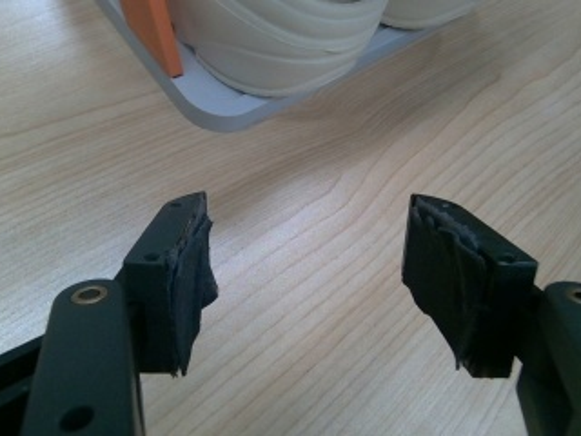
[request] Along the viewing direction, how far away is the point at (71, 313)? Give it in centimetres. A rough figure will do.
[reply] It's 6 cm away.
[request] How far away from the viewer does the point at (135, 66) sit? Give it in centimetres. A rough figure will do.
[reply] Roughly 18 cm from the viewpoint.
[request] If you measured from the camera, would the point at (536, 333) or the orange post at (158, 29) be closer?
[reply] Closer: the point at (536, 333)
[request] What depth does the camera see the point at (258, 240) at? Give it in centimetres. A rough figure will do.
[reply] Estimated at 17 cm.
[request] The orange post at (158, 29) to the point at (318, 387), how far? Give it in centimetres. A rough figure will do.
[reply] That's roughly 16 cm.
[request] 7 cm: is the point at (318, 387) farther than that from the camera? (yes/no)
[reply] yes
